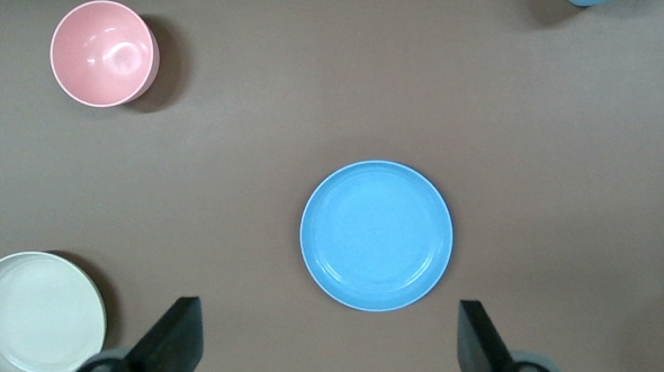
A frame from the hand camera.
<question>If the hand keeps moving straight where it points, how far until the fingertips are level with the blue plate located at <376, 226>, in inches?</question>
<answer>16.3 inches along the approach axis.</answer>
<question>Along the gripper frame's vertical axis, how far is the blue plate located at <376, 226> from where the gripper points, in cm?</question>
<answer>The TCP, moving up or down in the tool frame to center on the blue plate located at <376, 226>, needs to go 8.8 centimeters down.</answer>
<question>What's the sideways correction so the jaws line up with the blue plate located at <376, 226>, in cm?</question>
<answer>For the blue plate located at <376, 226>: 3.3 centimeters right.</answer>
